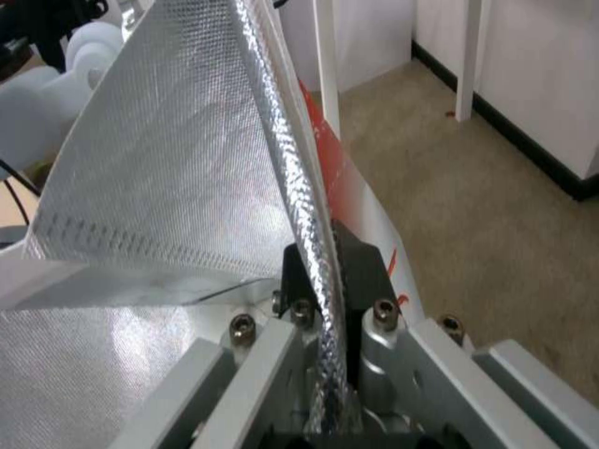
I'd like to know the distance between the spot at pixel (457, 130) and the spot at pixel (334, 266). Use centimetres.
122.0 centimetres
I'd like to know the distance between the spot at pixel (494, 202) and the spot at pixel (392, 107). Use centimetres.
54.8 centimetres
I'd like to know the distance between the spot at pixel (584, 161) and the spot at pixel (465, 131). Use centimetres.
36.7 centimetres
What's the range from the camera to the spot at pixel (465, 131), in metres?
1.122 metres
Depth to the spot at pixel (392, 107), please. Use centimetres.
131.6 centimetres
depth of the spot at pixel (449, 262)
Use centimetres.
85.5 centimetres
